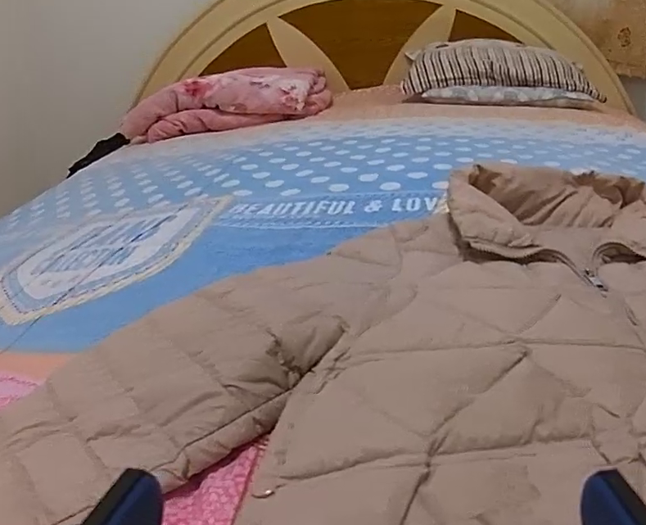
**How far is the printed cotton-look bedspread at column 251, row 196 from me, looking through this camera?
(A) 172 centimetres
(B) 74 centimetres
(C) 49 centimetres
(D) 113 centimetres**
B

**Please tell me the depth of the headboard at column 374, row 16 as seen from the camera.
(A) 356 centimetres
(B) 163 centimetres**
B

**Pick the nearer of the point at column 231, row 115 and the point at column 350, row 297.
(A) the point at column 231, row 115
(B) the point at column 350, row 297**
B

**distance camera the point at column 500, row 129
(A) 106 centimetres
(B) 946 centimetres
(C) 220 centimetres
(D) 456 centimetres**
A

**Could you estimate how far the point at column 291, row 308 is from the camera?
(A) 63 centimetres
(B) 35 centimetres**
B

